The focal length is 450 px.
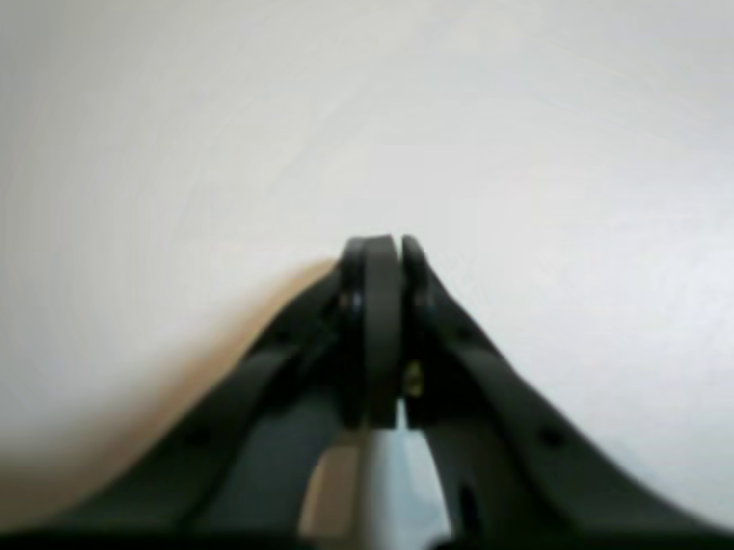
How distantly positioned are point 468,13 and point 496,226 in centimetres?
6.4

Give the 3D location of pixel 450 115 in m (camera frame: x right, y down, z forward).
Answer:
(0.024, -0.046, 0.131)

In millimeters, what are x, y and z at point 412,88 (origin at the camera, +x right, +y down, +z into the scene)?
(13, -54, 133)

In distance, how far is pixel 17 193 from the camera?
0.132m

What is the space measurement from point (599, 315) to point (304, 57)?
0.111 m

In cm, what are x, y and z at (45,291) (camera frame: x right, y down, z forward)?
(-8.9, 0.5, 12.8)

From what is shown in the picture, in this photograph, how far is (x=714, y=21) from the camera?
0.130 meters

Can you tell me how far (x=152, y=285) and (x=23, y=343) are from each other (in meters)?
0.039

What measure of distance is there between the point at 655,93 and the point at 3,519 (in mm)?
218

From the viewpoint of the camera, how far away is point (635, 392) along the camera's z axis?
11.6cm

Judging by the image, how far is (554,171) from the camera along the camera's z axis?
0.127 meters

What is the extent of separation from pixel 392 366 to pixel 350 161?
0.203ft

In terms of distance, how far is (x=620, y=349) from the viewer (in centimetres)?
11.8

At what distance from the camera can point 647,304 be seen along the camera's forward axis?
0.119 meters

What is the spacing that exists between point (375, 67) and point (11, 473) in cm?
15.4

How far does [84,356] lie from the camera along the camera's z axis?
125 millimetres

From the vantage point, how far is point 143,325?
0.125 meters

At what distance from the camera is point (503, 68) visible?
0.432ft
